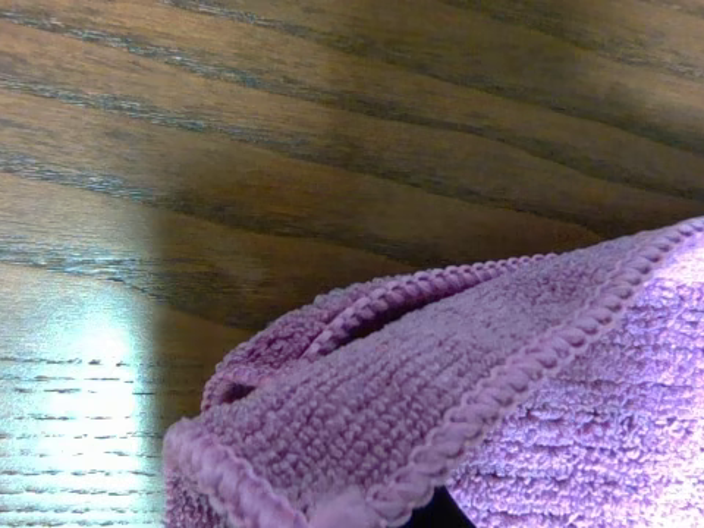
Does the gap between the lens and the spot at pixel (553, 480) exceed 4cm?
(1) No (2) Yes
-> (2) Yes
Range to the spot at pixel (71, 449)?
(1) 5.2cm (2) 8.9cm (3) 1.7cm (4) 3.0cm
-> (2) 8.9cm
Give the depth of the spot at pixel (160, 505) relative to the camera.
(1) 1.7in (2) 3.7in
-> (2) 3.7in
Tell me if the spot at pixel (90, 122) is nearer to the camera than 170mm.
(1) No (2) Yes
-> (2) Yes
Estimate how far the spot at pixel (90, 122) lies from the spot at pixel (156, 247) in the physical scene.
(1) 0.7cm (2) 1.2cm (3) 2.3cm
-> (3) 2.3cm
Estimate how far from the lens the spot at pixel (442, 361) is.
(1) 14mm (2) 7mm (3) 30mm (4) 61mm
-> (4) 61mm
